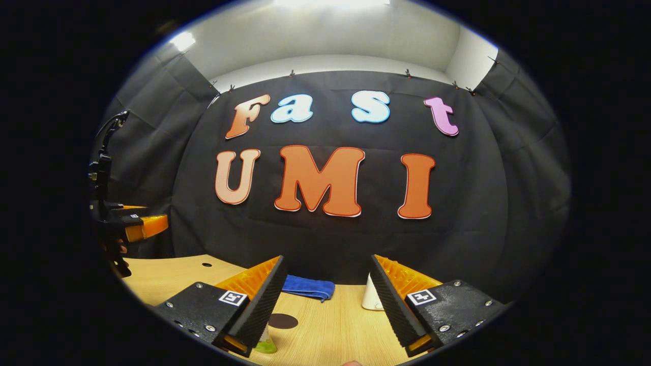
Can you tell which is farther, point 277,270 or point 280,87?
point 280,87

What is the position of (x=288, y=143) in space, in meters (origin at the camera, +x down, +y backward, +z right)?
(-0.224, -0.702, -0.174)

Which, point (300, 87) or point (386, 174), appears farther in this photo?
point (300, 87)

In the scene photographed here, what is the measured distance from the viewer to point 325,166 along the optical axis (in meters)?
0.65

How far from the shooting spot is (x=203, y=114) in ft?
2.98

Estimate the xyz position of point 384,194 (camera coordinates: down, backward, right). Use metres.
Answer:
(0.034, -0.597, 0.219)

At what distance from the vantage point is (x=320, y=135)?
2.265ft

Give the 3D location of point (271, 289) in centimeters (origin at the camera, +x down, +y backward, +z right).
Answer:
(8.5, -9.2, -4.1)

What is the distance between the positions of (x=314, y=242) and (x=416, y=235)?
0.41 metres

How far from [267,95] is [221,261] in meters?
1.14

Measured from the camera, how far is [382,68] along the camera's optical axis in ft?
2.70

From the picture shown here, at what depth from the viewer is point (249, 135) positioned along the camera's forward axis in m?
0.75

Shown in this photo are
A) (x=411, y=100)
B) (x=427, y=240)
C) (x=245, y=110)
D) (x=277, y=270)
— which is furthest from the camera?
(x=245, y=110)

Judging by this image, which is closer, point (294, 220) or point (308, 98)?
point (294, 220)

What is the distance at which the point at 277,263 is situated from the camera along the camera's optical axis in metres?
0.13

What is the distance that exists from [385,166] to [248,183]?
59.9 cm

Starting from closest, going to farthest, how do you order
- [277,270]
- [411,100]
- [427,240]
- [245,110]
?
[277,270] → [427,240] → [411,100] → [245,110]

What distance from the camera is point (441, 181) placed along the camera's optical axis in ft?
1.85

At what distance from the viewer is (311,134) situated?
0.70 m

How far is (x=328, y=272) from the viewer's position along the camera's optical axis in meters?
0.61

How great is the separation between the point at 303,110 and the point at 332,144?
30.0 centimetres

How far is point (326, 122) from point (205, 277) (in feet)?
3.14

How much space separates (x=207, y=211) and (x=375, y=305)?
2.946 ft
